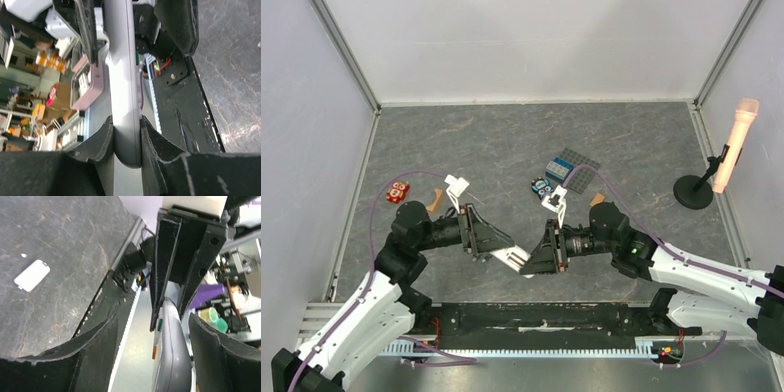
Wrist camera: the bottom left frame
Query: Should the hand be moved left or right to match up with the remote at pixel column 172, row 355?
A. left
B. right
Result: B
